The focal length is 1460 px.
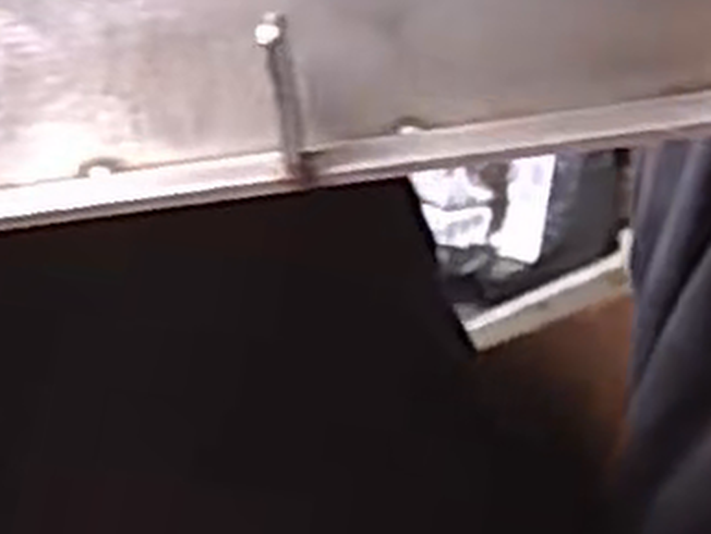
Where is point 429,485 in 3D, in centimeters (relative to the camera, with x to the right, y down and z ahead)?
(1.8, 5.2, 36.1)

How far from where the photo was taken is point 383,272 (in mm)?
359

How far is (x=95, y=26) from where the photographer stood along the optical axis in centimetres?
25.8

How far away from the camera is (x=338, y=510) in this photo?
354mm

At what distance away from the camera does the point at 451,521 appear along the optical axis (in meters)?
0.361

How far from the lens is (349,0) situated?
25.1 centimetres

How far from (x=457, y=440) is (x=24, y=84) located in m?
0.155

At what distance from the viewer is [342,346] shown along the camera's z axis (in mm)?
356

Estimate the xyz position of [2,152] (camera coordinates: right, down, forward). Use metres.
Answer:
(-0.064, -0.021, 0.269)

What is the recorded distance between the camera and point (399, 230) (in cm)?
36.2

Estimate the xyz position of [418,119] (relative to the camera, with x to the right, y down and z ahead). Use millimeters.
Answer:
(11, -27, 261)

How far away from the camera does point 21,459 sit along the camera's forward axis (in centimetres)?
29.8

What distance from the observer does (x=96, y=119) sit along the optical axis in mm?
264
